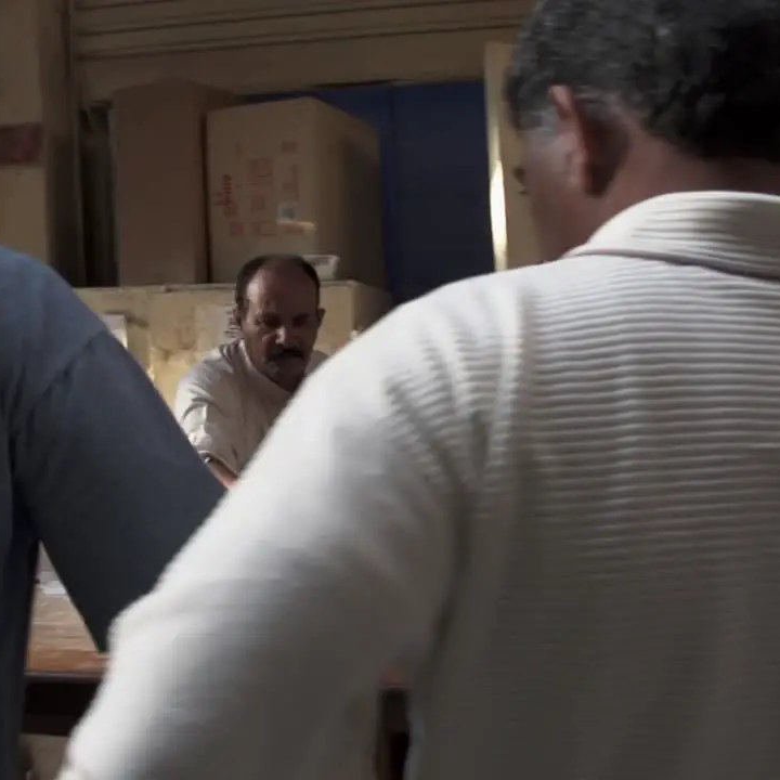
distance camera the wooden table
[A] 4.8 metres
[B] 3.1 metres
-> B
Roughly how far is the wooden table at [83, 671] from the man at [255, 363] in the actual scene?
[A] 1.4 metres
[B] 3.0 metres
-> A
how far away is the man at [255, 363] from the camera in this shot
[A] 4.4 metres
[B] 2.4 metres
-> A
